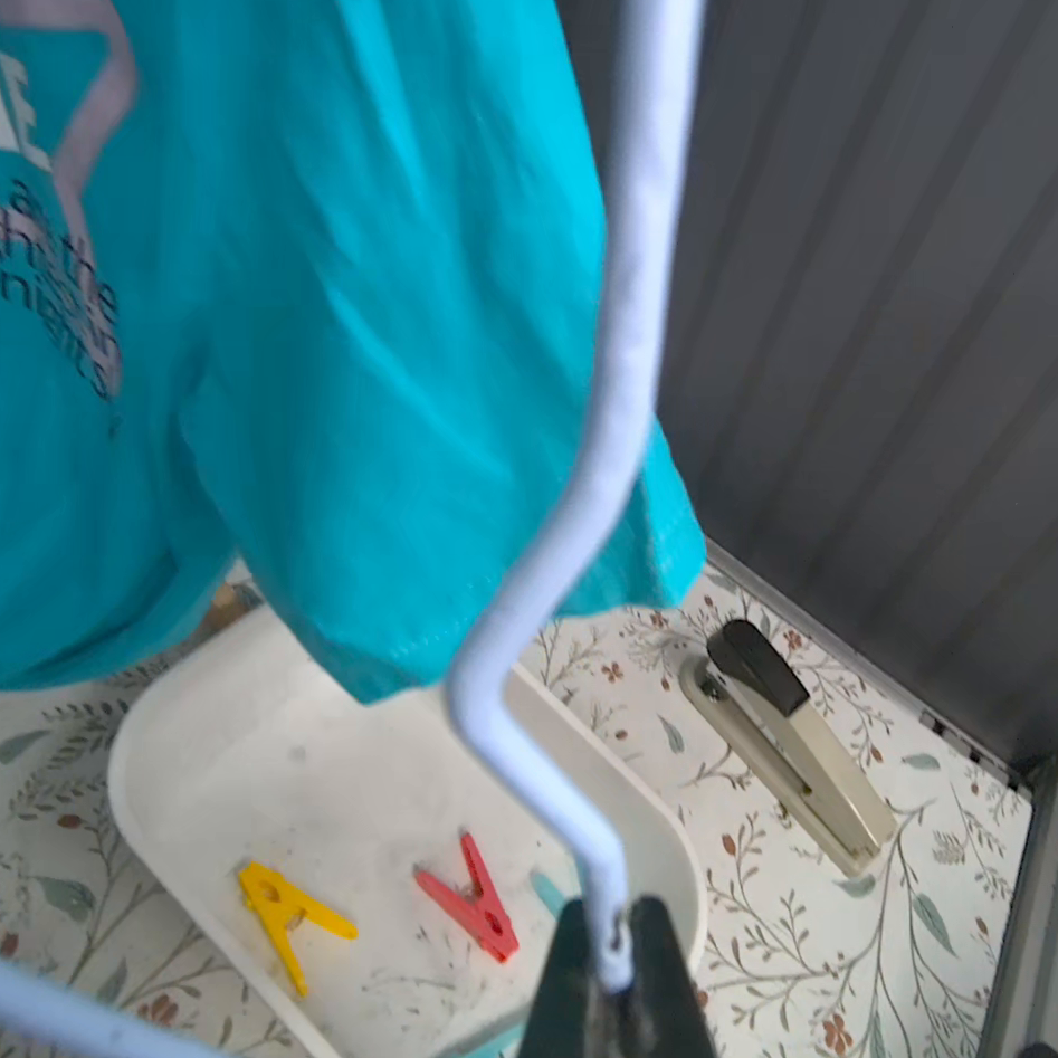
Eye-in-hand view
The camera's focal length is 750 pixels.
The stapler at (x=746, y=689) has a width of 5.5cm.
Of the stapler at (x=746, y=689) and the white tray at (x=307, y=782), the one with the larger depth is the stapler.
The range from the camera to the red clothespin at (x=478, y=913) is 35.1cm.
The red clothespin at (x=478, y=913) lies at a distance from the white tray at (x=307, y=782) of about 10.3cm.
